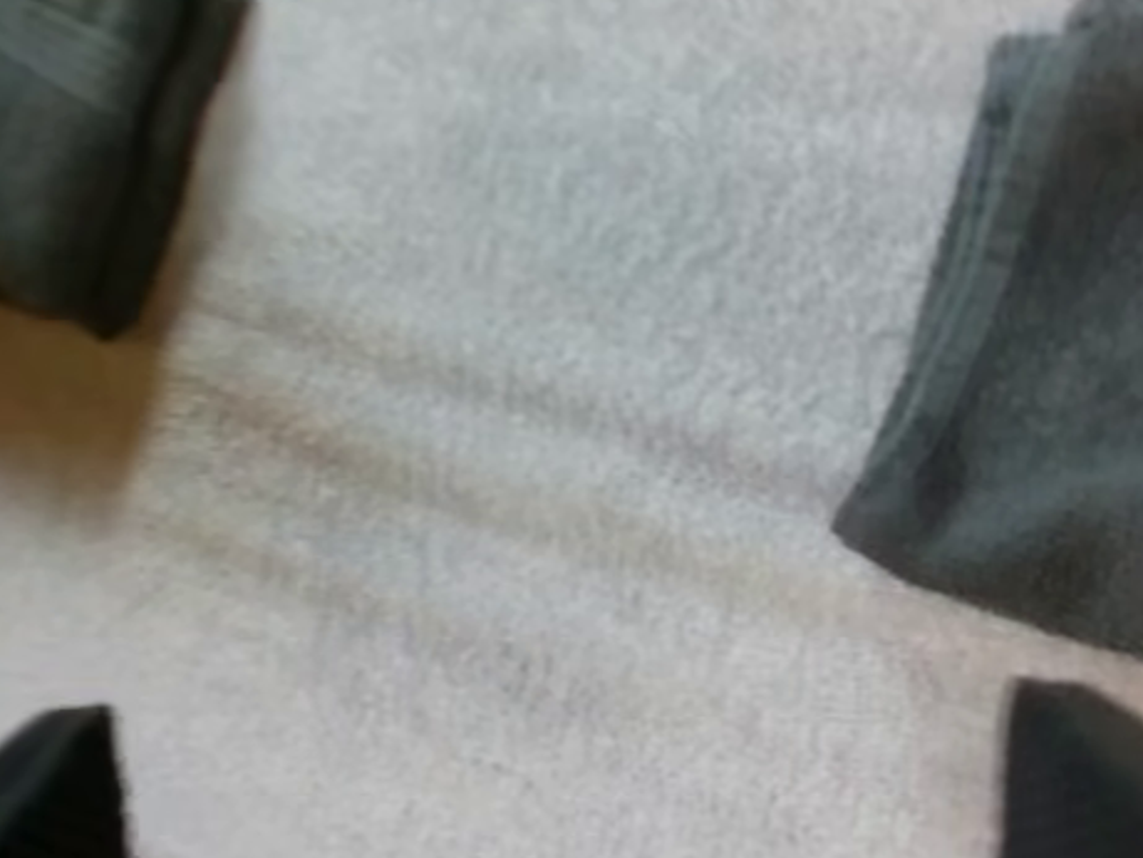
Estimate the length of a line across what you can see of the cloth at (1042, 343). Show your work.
Real size ≈ 13.6 cm
Opposite edges: (1042, 38), (1042, 626)
Size in pixels = 626 - 38 = 588 px
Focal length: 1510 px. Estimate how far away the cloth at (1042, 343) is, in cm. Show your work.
Depth = focal length * real size / size in pixels = 1510 * 13.6 / 588 = 34.9 cm
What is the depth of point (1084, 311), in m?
0.335
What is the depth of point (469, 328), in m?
0.443
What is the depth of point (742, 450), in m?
0.382
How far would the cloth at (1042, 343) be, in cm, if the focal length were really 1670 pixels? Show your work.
Depth = focal length * real size / size in pixels = 1670 * 13.6 / 588 = 38.6 cm
